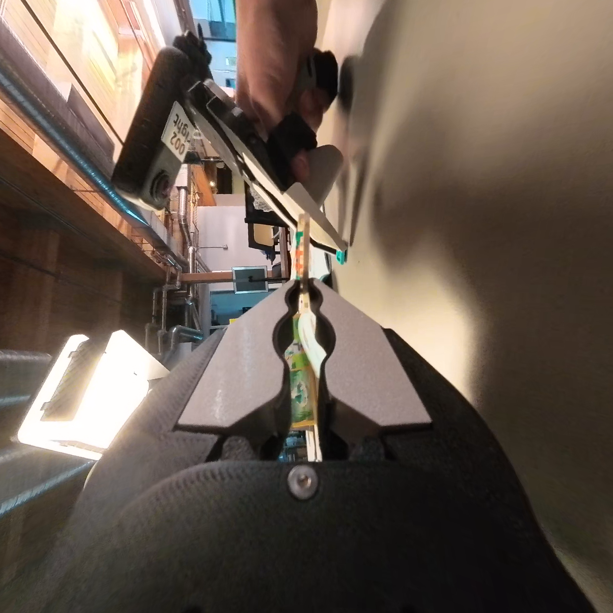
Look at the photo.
### Say how far the tile located at x=341, y=256 is from the plate located at x=303, y=252. Roughly is fine. Spell it out.
Nine centimetres

### How much distance separates the camera from the plate located at x=303, y=252? Roughly is fine. Spell it out.
Fourteen centimetres

### How far would I have to move to get from the spot at x=85, y=604 to the spot at x=29, y=519 in a straight line? Roughly is fine. Spell it out.
Four hundred fourteen centimetres

### Work out how far the tile located at x=341, y=256 is from the camera's viewpoint. Roughly is fine. Spell it out.
Twenty-two centimetres

